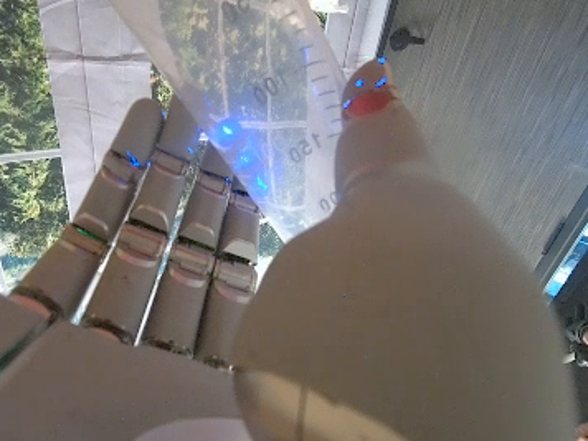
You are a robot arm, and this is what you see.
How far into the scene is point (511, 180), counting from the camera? About 5.5 ft from the camera.
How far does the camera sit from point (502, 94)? I'd estimate 5.5 ft.
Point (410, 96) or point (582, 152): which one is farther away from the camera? The more distant is point (410, 96).
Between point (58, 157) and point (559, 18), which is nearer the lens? I'd say point (58, 157).
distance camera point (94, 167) 1.7 ft or so.
